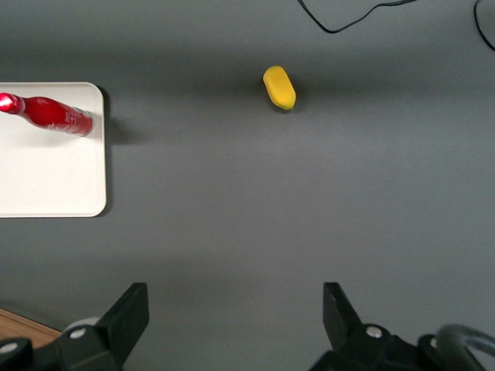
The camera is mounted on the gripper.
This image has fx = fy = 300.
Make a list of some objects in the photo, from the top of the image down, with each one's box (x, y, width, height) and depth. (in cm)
- yellow mango: [263, 66, 33, 45]; 54.8 cm
- white tray: [0, 83, 106, 134]; 59.5 cm
- red bottle: [0, 93, 94, 43]; 46.0 cm

